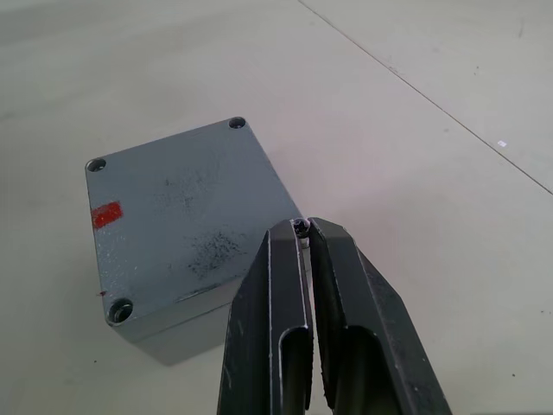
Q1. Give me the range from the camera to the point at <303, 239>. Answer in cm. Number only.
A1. 10.1

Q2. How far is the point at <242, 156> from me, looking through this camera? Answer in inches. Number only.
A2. 5.5

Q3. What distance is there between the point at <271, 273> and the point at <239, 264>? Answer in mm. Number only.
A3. 41

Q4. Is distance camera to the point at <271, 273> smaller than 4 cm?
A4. No.

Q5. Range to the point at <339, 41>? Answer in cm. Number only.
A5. 30.3

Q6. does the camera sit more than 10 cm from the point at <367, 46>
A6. Yes.

